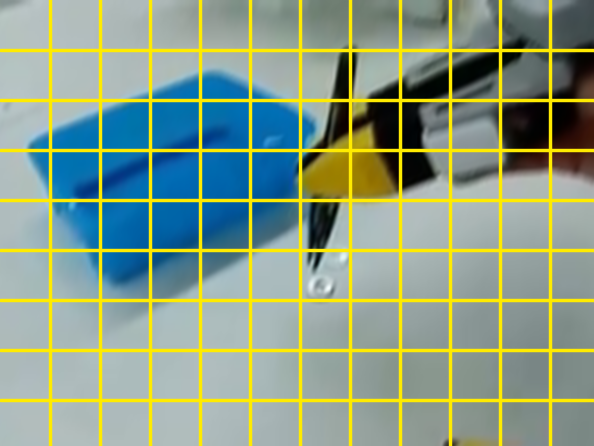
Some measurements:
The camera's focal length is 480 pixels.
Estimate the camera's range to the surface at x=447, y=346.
Roughly 9.8 inches.
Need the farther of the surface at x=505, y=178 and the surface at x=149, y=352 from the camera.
I think the surface at x=505, y=178.
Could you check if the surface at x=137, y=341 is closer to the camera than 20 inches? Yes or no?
Yes
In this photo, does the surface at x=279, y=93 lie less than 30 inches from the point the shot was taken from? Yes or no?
Yes
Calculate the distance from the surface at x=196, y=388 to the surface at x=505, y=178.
I'd say 11.4 inches.
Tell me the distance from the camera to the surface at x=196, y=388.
Roughly 8.8 inches.
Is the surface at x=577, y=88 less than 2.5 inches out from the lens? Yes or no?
No
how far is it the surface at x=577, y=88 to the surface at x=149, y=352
Looks like 9.3 inches.
